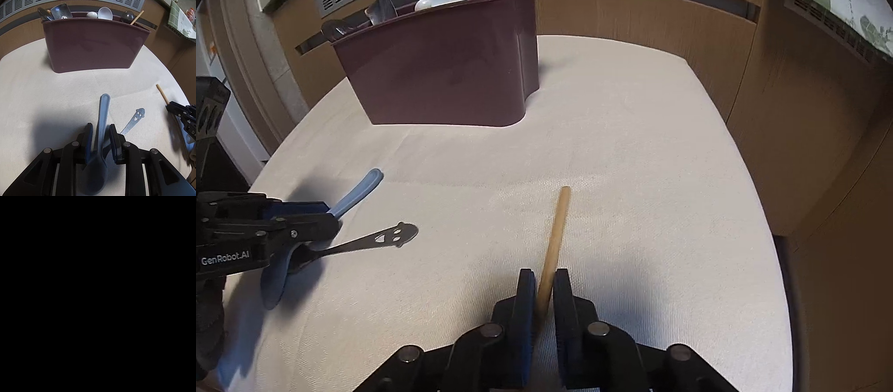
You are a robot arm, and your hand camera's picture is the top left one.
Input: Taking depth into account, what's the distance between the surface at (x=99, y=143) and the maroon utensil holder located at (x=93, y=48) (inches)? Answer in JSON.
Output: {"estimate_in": 5.7}
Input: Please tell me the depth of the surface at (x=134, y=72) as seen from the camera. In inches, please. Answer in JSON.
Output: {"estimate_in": 7.9}
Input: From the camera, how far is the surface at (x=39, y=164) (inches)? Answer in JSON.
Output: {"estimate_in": 1.8}
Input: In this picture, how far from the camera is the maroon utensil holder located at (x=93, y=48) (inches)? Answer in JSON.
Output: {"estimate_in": 5.5}
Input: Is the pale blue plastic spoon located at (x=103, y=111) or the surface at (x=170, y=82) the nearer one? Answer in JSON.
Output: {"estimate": "pale blue plastic spoon located at (x=103, y=111)"}
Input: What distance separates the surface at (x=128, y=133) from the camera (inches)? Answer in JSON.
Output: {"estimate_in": 5.0}
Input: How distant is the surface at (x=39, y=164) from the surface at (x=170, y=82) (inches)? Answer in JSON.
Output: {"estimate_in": 13.1}
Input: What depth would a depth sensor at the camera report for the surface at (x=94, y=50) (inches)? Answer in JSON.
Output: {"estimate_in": 5.6}
